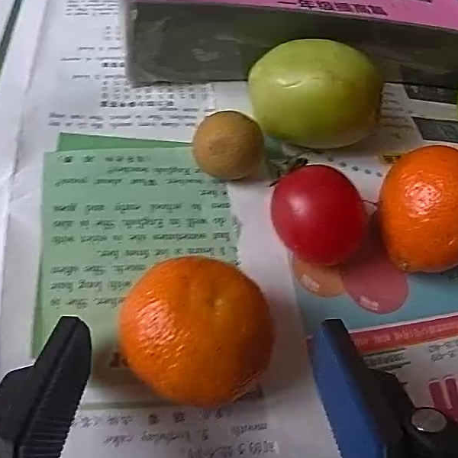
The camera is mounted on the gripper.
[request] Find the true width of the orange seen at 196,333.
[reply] 3.8 centimeters, roughly.
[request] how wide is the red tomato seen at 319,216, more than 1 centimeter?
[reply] Yes.
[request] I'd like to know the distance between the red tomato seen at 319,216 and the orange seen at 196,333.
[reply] Around 5.4 centimeters.
